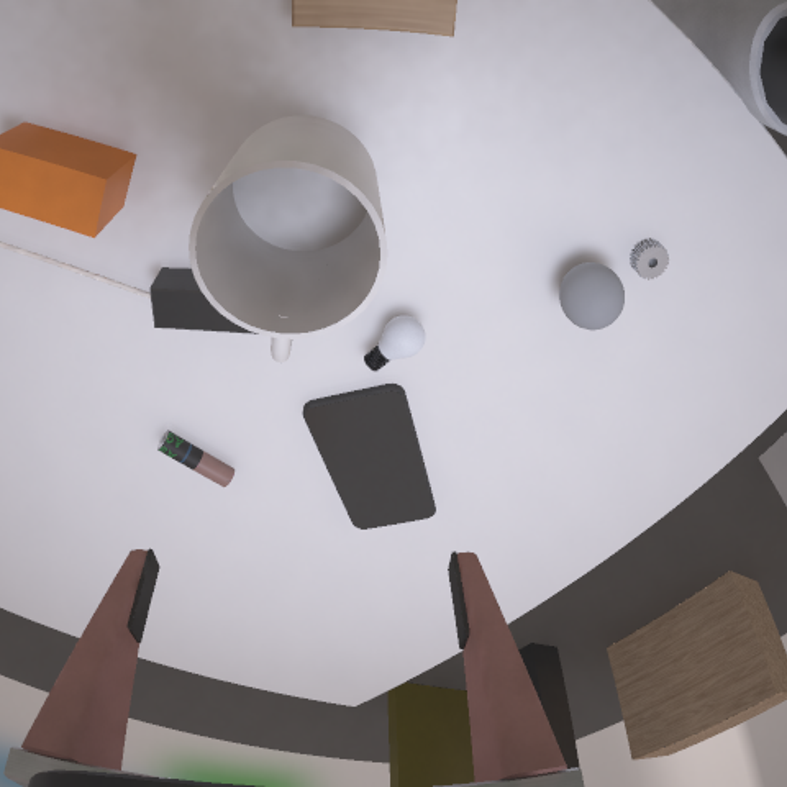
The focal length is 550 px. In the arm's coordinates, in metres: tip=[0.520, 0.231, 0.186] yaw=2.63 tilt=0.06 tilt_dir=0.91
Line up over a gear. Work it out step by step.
Gear: at (650, 258)
Where the gripper would land: (330, 183)
Gap right in the image ≈ 0.205 m
Gap up in the image ≈ -0.034 m
Image right, in the arm's axes = (cos(yaw), sin(yaw)) = (cos(2.63), sin(2.63)) = (-0.872, 0.490)
Image up, in the arm's axes = (-sin(yaw), cos(yaw)) = (-0.490, -0.872)
Move = gap right × image right + gap up × image up = 0.205 × (-0.872, 0.490) + (-0.034) × (-0.490, -0.872) = (-0.162, 0.130) m
Target = tip + move = (0.520, 0.231) + (-0.162, 0.130) = (0.358, 0.361) m
Distance to move = √((-0.162)² + 0.130²) = 0.208 m
Lined up before the move (within 0.02 m)? 0.208 ≥ 0.02, so no
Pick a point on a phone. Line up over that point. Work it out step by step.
Phone: at (373, 454)
Where the gripper would land: (330, 183)
Gap right in the image ≈ 0.029 m
Gap up in the image ≈ -0.214 m
Image right, in the arm's axes = (cos(yaw), sin(yaw)) = (cos(2.63), sin(2.63)) = (-0.872, 0.490)
Image up, in the arm's axes = (-sin(yaw), cos(yaw)) = (-0.490, -0.872)
Move = gap right × image right + gap up × image up = 0.029 × (-0.872, 0.490) + (-0.214) × (-0.490, -0.872) = (0.080, 0.201) m
Target = tip + move = (0.520, 0.231) + (0.080, 0.201) = (0.600, 0.432) m
Distance to move = √(0.080² + 0.201²) = 0.216 m
Lined up before the move (within 0.02 m)? 0.216 ≥ 0.02, so no
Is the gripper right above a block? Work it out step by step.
Block: at (186, 304)
Where the gripper would land: (330, 183)
Gap right in the image ≈ -0.087 m
Gap up in the image ≈ -0.063 m
Image right, in the arm's axes = (cos(yaw), sin(yaw)) = (cos(2.63), sin(2.63)) = (-0.872, 0.490)
Image up, in the arm's axes = (-sin(yaw), cos(yaw)) = (-0.490, -0.872)
Move = gap right × image right + gap up × image up = -0.087 × (-0.872, 0.490) + (-0.063) × (-0.490, -0.872) = (0.107, 0.012) m
Target = tip + move = (0.520, 0.231) + (0.107, 0.012) = (0.627, 0.243) m
Distance to move = √(0.107² + 0.012²) = 0.108 m
Lined up (within 0.02 m)? 0.108 ≥ 0.02, so no
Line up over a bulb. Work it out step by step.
Bulb: at (397, 341)
Where the gripper would land: (330, 183)
Gap right in the image ≈ 0.040 m
Gap up in the image ≈ -0.094 m
Image right, in the arm's axes = (cos(yaw), sin(yaw)) = (cos(2.63), sin(2.63)) = (-0.872, 0.490)
Image up, in the arm's axes = (-sin(yaw), cos(yaw)) = (-0.490, -0.872)
Move = gap right × image right + gap up × image up = 0.040 × (-0.872, 0.490) + (-0.094) × (-0.490, -0.872) = (0.011, 0.102) m
Target = tip + move = (0.520, 0.231) + (0.011, 0.102) = (0.531, 0.333) m
Distance to move = √(0.011² + 0.102²) = 0.103 m
Lined up before the move (within 0.02 m)? 0.103 ≥ 0.02, so no
